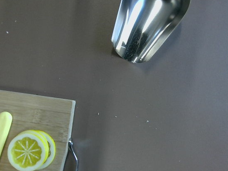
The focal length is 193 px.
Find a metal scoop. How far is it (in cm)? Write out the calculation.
Position in the image: (152, 18)
Edge pixels: (118, 11), (175, 27)
Apparent span = √((175 − 118)² + (27 − 11)²) = 59 px
Real span ≈ 9.0 cm
Depth = focal length × real span ÷ apparent span = 193 × 9.0 ÷ 59 = 29.4 cm
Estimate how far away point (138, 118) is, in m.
0.315
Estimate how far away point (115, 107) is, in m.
0.317
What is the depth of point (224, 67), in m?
0.314
